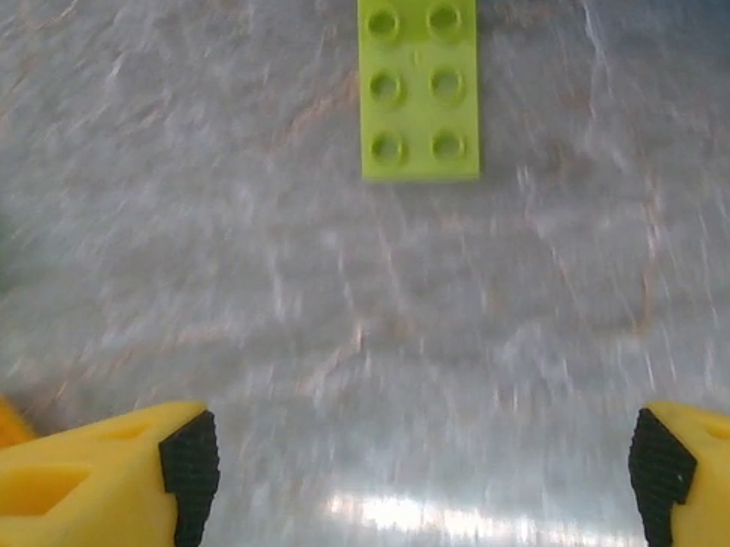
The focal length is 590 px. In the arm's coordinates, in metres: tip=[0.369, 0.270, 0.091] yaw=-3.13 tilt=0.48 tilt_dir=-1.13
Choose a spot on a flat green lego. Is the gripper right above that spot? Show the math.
Flat green lego: pixel (418, 54)
Where the gripper would land: (476, 327)
Offset right in the picture ≈ -0.015 m
Offset up in the picture ≈ 0.074 m
Picture right, in the arm's axes = (cos(yaw), sin(yaw)) = (cos(-3.13), sin(-3.13)) = (-1.000, -0.012)
Picture up, in the arm's axes = (-sin(yaw), cos(yaw)) = (0.012, -1.000)
Move = offset right * picture right + offset up * picture up = -0.015 * (-1.000, -0.012) + 0.074 * (0.012, -1.000) = (0.016, -0.074) m
Target = tip + move = (0.369, 0.270) + (0.016, -0.074) = (0.385, 0.196) m
Distance to move = sqrt(0.016^2 + (-0.074)^2) = 0.076 m
Lined up (within 0.02 m)? 0.076 >= 0.02, so no
